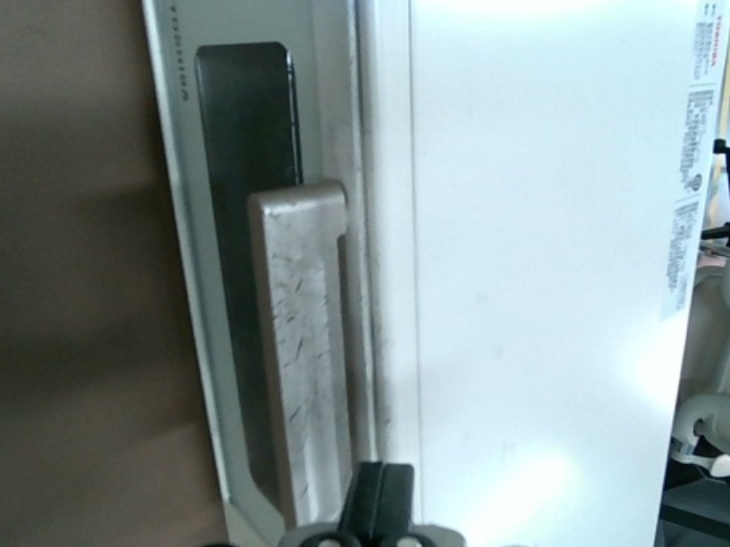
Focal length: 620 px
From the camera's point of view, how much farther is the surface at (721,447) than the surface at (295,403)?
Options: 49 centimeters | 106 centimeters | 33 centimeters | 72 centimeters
106 centimeters
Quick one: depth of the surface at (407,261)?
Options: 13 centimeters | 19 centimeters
19 centimeters
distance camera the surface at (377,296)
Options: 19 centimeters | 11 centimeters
19 centimeters
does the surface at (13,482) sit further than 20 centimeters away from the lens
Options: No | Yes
Yes
